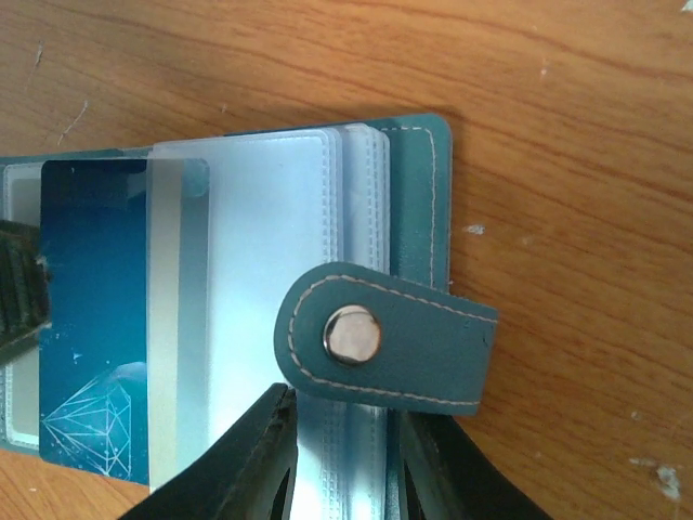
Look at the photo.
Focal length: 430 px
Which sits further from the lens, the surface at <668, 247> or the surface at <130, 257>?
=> The surface at <130, 257>
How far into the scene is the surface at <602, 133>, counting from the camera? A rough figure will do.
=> 0.08 m
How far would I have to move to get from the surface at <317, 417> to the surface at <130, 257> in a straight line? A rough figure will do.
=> 0.06 m
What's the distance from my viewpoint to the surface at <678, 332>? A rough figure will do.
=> 0.08 m
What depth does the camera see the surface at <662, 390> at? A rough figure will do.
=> 0.08 m
